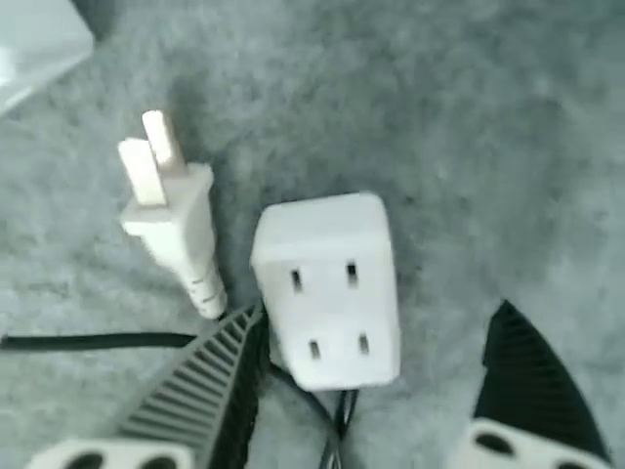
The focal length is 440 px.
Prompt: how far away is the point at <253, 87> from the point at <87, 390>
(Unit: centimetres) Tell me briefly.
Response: The straight-line distance between the point at <87, 390> and the point at <253, 87> is 11.4 cm.

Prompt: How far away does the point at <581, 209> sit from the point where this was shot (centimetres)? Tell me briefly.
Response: From the viewpoint of this photo, the point at <581, 209> is 8.6 cm away.

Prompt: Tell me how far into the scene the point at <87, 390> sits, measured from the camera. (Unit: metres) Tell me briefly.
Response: From where the picture was taken, the point at <87, 390> is about 0.143 m away.

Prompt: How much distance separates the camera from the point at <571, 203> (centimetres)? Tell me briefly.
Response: The z-distance from the camera to the point at <571, 203> is 8.6 cm.

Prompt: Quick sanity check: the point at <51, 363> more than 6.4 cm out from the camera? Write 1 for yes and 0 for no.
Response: 1

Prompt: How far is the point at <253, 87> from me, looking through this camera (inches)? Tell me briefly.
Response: The point at <253, 87> appears at a camera distance of 3.4 in.

